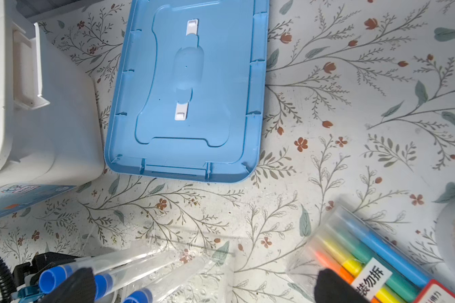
Seen from the wrist camera, the highlighter pack is offset from the fingertips by 15.2cm to the right.
The camera's distance to the blue lid located at column 188, row 96 comes out to 35.3cm.
The axial distance from the jaws to the highlighter pack is 11.2cm.
